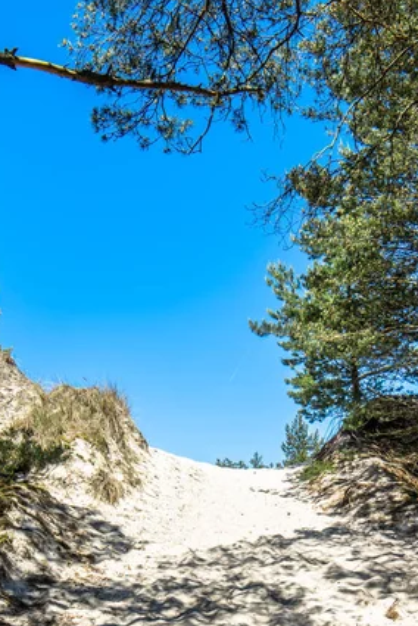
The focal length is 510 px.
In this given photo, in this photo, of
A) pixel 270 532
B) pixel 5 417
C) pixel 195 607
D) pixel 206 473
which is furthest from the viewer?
pixel 206 473

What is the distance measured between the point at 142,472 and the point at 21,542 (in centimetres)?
473

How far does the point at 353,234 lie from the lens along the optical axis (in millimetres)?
7723

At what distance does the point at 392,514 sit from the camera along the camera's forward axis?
7793 millimetres

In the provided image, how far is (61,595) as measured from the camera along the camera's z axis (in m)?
5.08

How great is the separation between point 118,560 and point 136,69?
576 centimetres

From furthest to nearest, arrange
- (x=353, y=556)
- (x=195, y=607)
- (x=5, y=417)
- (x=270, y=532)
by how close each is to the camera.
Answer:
1. (x=5, y=417)
2. (x=270, y=532)
3. (x=353, y=556)
4. (x=195, y=607)

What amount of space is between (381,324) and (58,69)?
585 cm

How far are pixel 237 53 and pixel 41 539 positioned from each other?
5.91 meters

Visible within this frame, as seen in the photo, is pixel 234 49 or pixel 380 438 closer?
pixel 234 49

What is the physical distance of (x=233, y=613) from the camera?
187 inches

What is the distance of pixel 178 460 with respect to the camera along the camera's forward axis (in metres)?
12.6

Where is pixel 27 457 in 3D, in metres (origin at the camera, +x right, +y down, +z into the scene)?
(-2.80, 2.22, 7.69)

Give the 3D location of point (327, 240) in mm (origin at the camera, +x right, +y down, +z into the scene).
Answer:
(1928, -1158, 8562)

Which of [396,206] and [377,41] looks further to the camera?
[396,206]

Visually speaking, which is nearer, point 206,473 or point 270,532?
point 270,532

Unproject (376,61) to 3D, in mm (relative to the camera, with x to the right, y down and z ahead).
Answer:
(1699, -2553, 5493)

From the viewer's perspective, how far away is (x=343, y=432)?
1260 cm

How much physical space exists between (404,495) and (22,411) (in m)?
7.16

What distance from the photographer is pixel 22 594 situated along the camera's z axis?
4923 millimetres

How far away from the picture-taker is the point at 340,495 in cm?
929

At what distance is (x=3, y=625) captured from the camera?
4.31 m

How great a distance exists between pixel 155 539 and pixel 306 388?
24.2 ft
